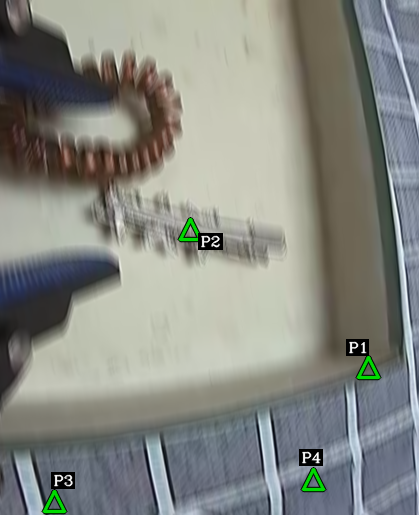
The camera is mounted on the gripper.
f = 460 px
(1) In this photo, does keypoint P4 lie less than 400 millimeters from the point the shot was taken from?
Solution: Yes
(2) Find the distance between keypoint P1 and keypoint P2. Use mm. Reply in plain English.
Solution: It's about 77 millimeters.
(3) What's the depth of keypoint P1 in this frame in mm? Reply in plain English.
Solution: I'd say 148 millimeters.
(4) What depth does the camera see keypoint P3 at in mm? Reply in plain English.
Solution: 126 millimeters from the camera.
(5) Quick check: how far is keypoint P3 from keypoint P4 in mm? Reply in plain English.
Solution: Looks like 102 millimeters.
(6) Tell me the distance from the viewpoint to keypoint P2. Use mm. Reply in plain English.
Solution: 148 millimeters from the camera.
